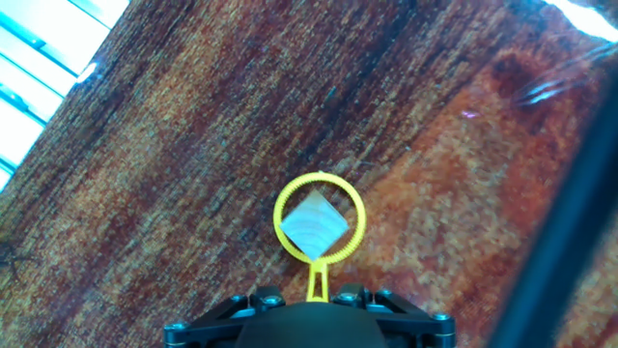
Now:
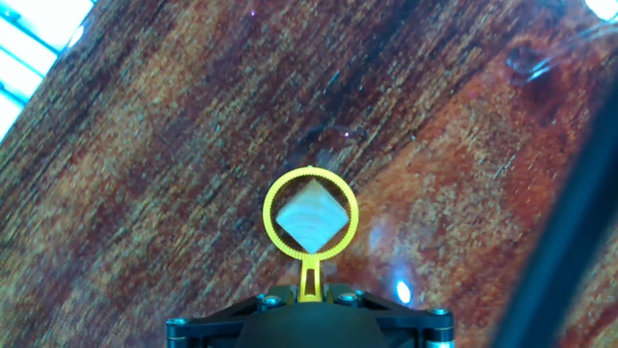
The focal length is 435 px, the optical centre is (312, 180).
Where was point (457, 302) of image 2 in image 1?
[459, 311]
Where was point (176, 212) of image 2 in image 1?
[184, 223]
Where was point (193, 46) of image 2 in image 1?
[200, 67]
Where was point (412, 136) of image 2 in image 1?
[407, 147]
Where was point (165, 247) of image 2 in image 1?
[173, 259]
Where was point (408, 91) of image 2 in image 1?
[401, 104]
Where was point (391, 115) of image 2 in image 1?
[386, 127]
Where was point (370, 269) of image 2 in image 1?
[372, 278]
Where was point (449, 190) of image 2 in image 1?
[445, 199]
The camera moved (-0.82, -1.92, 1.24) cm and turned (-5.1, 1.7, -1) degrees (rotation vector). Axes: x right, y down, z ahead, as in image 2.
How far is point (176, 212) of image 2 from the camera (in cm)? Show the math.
Same point in image 1: (184, 223)
Lens distortion: small
Corrected for the turn = (184, 223) rotated by (5.1, -1.7, 1) degrees = (170, 182)
Shift in y = 182 - 212 = -30 px
Pixels from centre = 182 - 180 = 2 px
Depth = (focal length * move down - pixels from centre * move ahead) / shift = (435 * (-1.92) - 2 * 1.24) / (-30) = (-835.2 - 2.48) / (-30) = -837.68 / (-30) = 27.9 cm
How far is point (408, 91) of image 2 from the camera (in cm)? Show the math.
Same point in image 1: (401, 104)
Lens distortion: small
Corrected for the turn = (401, 104) rotated by (5.1, -1.7, 1) degrees = (391, 65)
Shift in y = 65 - 91 = -26 px
Pixels from centre = 65 - 180 = -115 px
Depth = (focal length * move down - pixels from centre * move ahead) / shift = (435 * (-1.92) - (-115) * 1.24) / (-26) = (-835.2 - (-142.6)) / (-26) = -692.6 / (-26) = 26.6 cm
